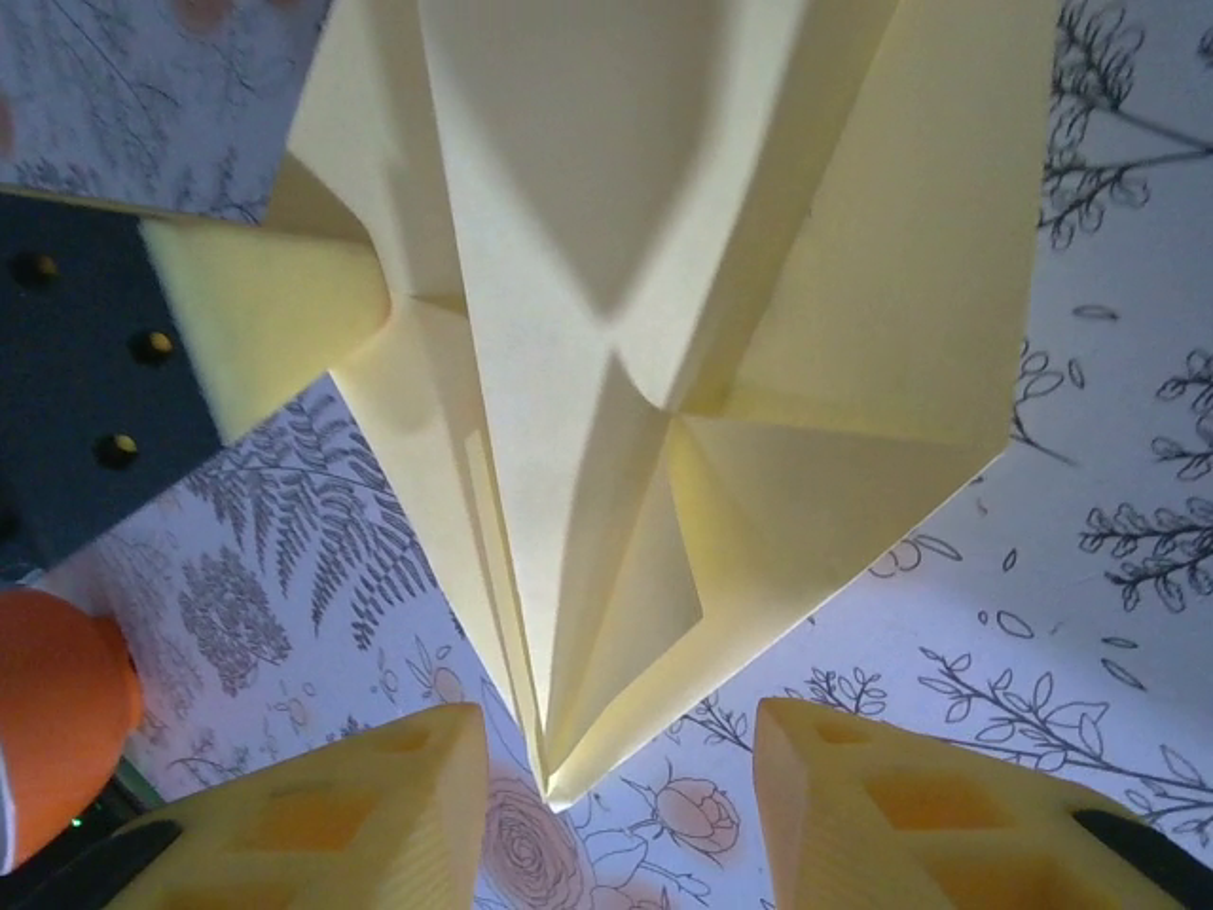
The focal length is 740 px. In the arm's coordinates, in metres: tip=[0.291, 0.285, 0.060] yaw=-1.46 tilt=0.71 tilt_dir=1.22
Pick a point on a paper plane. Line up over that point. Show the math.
Paper plane: at (626, 285)
Where the gripper would land: (726, 662)
Offset right in the image ~ -0.014 m
Offset up in the image ~ 0.058 m
Image right, in the arm's axes = (cos(yaw), sin(yaw)) = (cos(-1.46), sin(-1.46)) = (0.111, -0.994)
Image up, in the arm's axes = (-sin(yaw), cos(yaw)) = (0.994, 0.111)
Move = offset right * image right + offset up * image up = -0.014 * (0.111, -0.994) + 0.058 * (0.994, 0.111) = (0.056, 0.020) m
Goal = tip + move = (0.291, 0.285) + (0.056, 0.020) = (0.347, 0.305) m
Length of the move = sqrt(0.056**2 + 0.020**2) = 0.059 m
Lined up before moving (within 0.02 m)? 0.059 >= 0.02, so no
